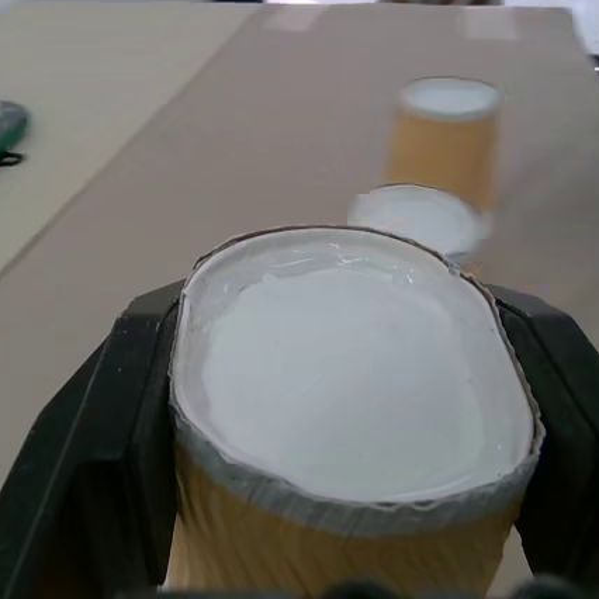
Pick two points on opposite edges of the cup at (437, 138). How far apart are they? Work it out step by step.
Physical span ≈ 5.1 cm
Edges: (394, 131), (494, 149)
Span in the image = √((494 - 394)² + (149 - 131)²) = 102 px
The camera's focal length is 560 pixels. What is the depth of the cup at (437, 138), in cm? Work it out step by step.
Depth = focal length × physical span / span in the image = 560 × 5.1 / 102 = 28.0 cm
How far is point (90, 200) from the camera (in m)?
0.382
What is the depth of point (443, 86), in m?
0.293
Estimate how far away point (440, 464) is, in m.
0.063
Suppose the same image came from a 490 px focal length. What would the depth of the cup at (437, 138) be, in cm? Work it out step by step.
Depth = focal length × physical span / span in the image = 490 × 5.1 / 102 = 24.5 cm
